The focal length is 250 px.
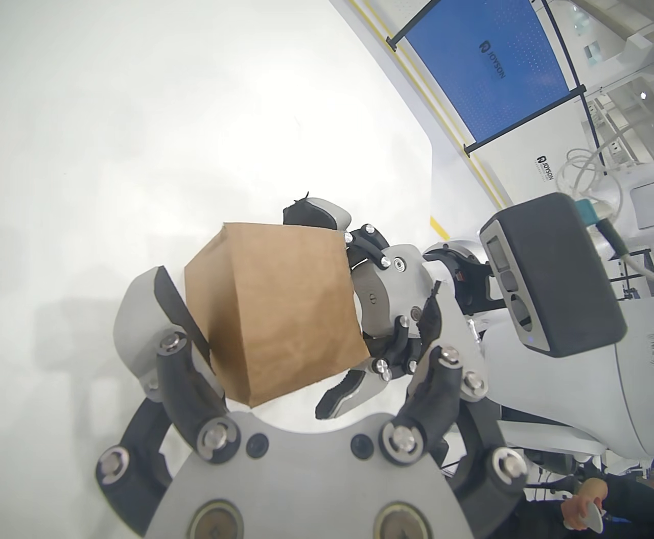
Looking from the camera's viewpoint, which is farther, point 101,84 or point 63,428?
point 101,84

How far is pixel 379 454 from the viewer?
54 millimetres

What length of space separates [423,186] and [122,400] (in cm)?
53.4

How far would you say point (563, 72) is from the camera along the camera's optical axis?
1.96m

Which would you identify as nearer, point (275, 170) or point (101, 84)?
point (101, 84)

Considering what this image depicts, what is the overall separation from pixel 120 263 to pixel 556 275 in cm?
22.4

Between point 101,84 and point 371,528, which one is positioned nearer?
point 371,528

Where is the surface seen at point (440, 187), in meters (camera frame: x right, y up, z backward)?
(1.159, 0.787, -2.177)

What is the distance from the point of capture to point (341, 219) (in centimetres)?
17.1

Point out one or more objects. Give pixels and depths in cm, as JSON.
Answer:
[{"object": "carton", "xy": [276, 307], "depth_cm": 11.0}]

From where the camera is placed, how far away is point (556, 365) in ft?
1.08

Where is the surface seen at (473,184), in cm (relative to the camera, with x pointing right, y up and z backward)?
(186.4, 104.3, -276.0)

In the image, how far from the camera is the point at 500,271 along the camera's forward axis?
0.390 feet

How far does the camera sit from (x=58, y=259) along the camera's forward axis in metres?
0.13

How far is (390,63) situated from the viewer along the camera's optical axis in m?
2.12

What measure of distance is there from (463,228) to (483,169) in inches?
52.77

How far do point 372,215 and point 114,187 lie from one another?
28.6 cm

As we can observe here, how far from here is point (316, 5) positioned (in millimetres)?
377
